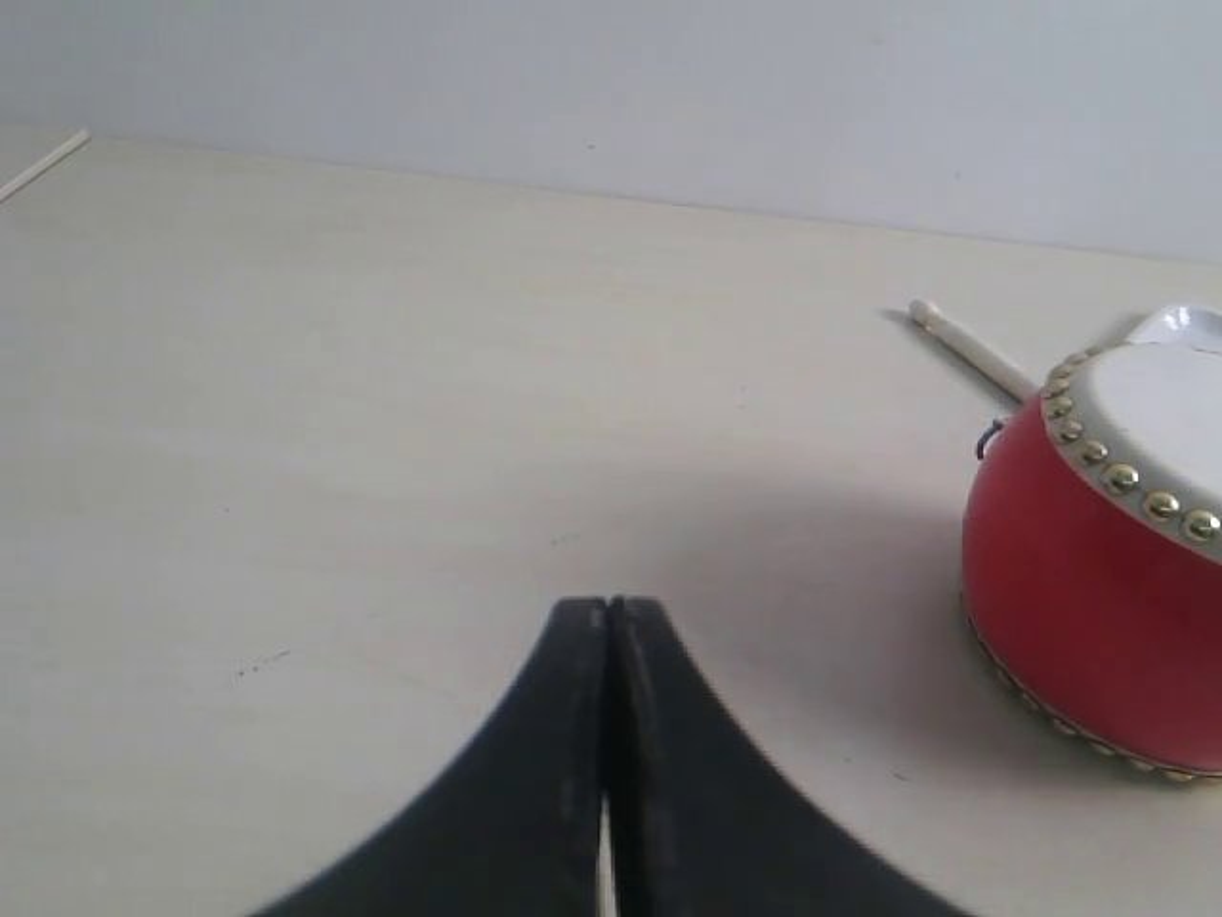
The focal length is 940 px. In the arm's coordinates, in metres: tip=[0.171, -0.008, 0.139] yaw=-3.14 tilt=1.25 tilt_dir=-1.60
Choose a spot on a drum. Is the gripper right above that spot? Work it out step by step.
Drum: at (1098, 575)
Where the gripper would land: below the picture
Error right in the picture ~ 0.157 m
Error up in the picture ~ 0.121 m
Picture right, in the arm's axes = (cos(yaw), sin(yaw)) = (cos(-3.14), sin(-3.14)) = (-1.000, -0.002)
Picture up, in the arm's axes = (-sin(yaw), cos(yaw)) = (0.002, -1.000)
Move = error right * picture right + error up * picture up = 0.157 * (-1.000, -0.002) + 0.121 * (0.002, -1.000) = (-0.157, -0.121) m
Target = tip + move = (0.171, -0.008) + (-0.157, -0.121) = (0.014, -0.129) m
Distance to move = sqrt((-0.157)**2 + (-0.121)**2) = 0.198 m
Lined up (within 0.02 m)? 0.198 >= 0.02, so no
